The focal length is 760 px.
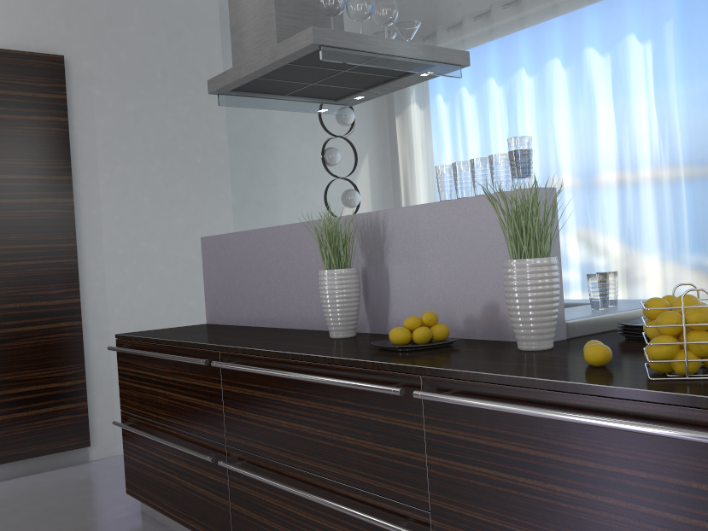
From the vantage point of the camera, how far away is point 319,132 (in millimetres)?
6884

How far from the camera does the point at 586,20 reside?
17.8ft

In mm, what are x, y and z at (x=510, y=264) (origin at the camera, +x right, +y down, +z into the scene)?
(416, -4, 2008)

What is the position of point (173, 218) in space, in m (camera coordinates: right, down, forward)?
(-1.21, -0.31, 5.11)

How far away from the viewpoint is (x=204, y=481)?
9.60 feet

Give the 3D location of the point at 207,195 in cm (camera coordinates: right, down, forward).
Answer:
(-102, -49, 526)

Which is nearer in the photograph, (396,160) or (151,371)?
(151,371)

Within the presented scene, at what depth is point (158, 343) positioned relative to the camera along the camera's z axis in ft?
10.6

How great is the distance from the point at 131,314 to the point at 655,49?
12.6 ft

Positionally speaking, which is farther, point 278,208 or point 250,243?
point 278,208

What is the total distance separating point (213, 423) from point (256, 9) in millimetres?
1864

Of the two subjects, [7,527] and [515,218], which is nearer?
[515,218]

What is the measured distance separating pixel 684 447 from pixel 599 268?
4.32 meters

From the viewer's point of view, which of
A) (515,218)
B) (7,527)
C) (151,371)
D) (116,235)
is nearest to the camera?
(515,218)

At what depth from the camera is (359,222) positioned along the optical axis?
2823mm

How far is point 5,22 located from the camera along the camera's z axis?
4.53 metres

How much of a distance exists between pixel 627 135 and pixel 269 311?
3.10 metres

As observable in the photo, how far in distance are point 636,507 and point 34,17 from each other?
14.8ft

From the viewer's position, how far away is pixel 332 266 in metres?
2.68

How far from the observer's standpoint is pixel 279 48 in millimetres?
3320

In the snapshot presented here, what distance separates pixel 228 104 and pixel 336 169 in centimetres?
309

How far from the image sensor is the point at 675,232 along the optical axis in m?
4.95

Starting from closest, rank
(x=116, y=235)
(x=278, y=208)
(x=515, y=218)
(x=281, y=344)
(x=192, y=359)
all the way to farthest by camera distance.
(x=515, y=218) < (x=281, y=344) < (x=192, y=359) < (x=116, y=235) < (x=278, y=208)
